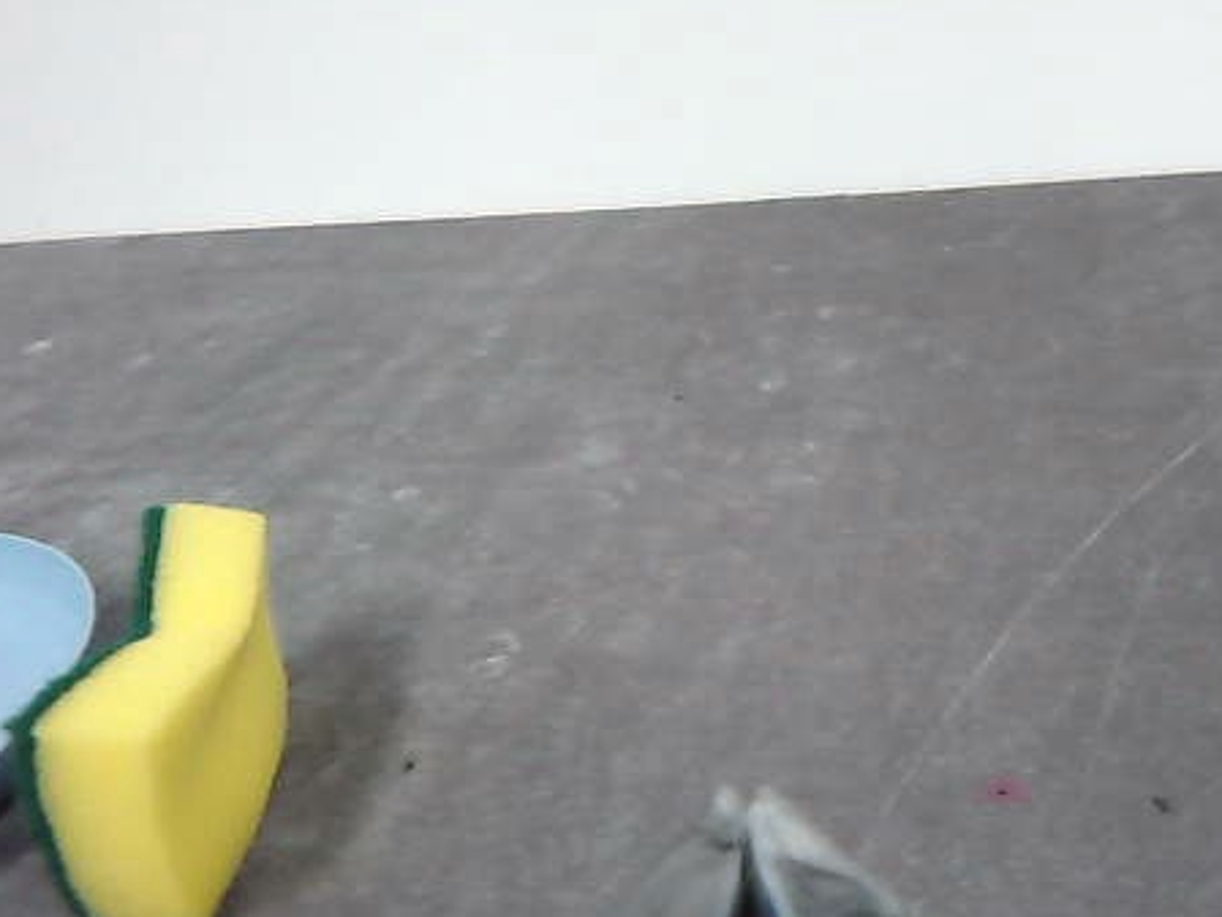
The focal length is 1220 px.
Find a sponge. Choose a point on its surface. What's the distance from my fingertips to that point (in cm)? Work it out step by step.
Where the fingertips would meet: pixel (747, 831), depth: about 13.4 cm
Sponge: pixel (148, 749), depth: about 26.0 cm
Ahead = object depth - fingertip depth = 26.0 - 13.4 = 12.6 cm
Right of the fingertips: about -12.6 cm
Down from the fingertips: about 0.7 cm
Distance = sqrt(ahead^2 + right^2 + down^2) = sqrt(12.6^2 + (-12.6)^2 + 0.7^2) = 17.8 cm
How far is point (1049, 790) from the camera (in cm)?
30.7
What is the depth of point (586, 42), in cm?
73.9
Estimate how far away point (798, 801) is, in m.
0.312
